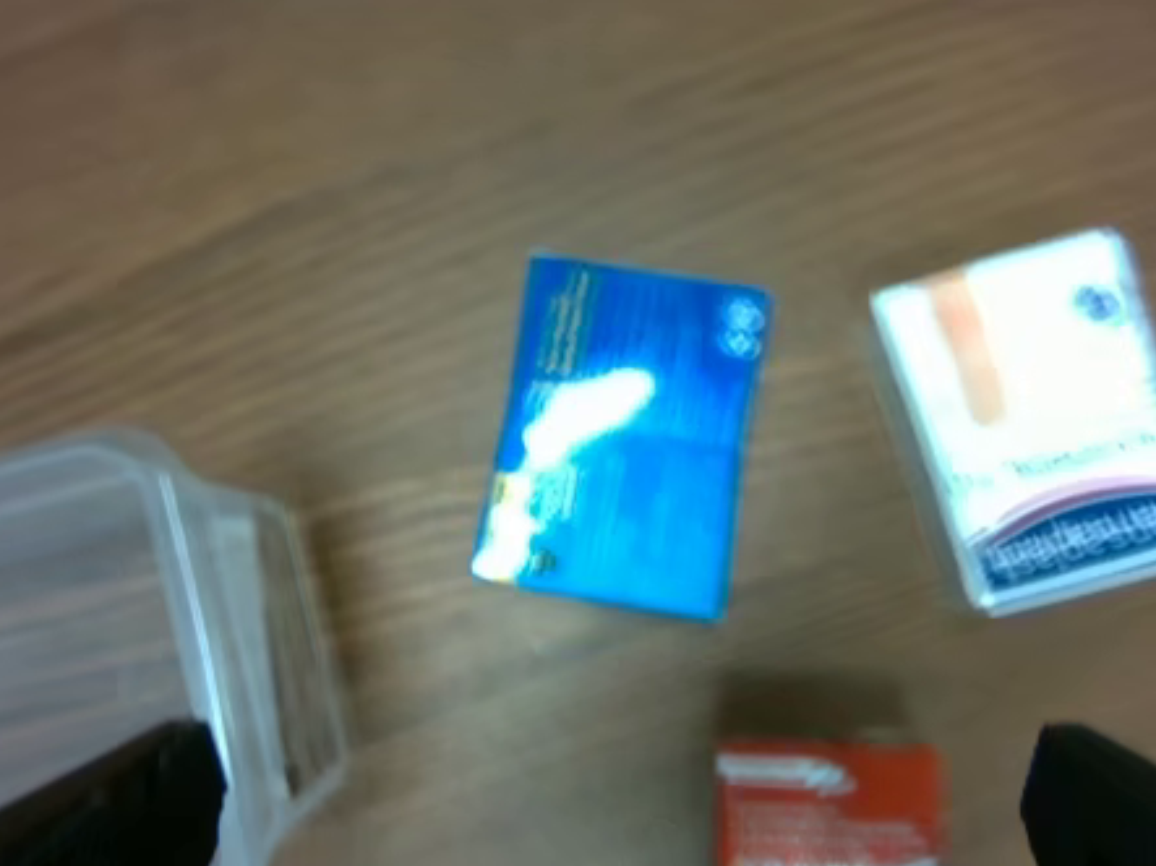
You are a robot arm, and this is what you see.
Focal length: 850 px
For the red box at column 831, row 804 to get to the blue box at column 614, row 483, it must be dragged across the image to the left.
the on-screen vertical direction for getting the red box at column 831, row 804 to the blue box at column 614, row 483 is up
